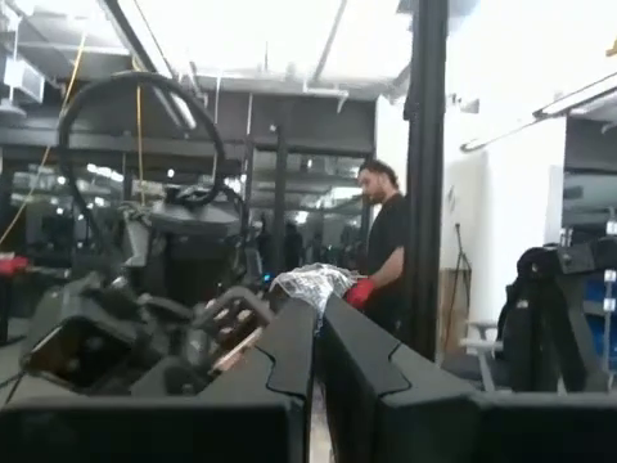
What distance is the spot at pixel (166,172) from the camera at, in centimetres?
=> ~462.8 cm.
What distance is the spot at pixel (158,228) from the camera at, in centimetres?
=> ~28.2 cm.
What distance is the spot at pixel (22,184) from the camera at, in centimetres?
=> ~425.6 cm.
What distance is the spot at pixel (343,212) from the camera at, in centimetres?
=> ~489.3 cm.
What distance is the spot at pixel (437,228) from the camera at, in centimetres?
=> ~52.3 cm.
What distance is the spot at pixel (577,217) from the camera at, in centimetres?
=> ~460.7 cm.
